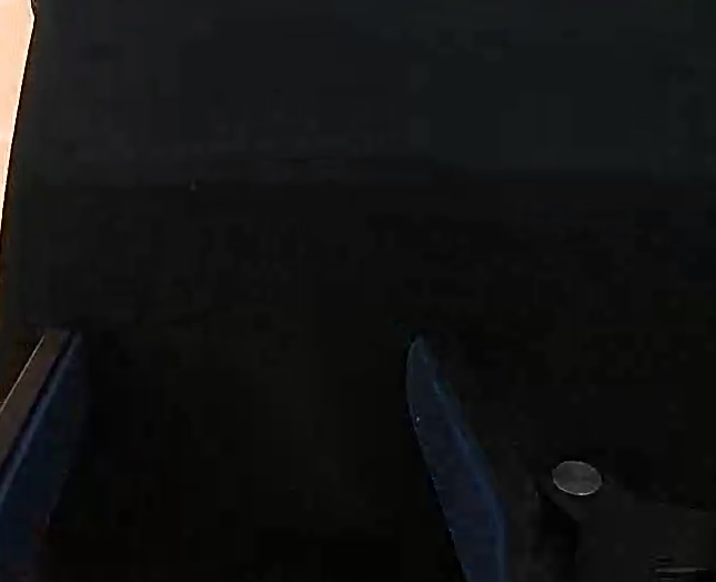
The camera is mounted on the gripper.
Input: Which object, pixel (140,502) or pixel (666,530), has more distance to the camera?
A: pixel (666,530) B: pixel (140,502)
Output: B
Input: Which object, pixel (436,437) or pixel (291,229), has more distance to the camera?
A: pixel (291,229) B: pixel (436,437)
Output: A
Input: Pixel (221,82) and pixel (604,228): distance?
A: 81 mm B: 48 mm
Output: A
Input: Determine the distance from pixel (436,437) to pixel (666,530).
A: 39 mm B: 21 mm C: 74 mm D: 11 mm
Output: A
Input: What is the distance between pixel (291,229) and pixel (140,502), measured point to point?
A: 60 mm B: 128 mm C: 273 mm
Output: A
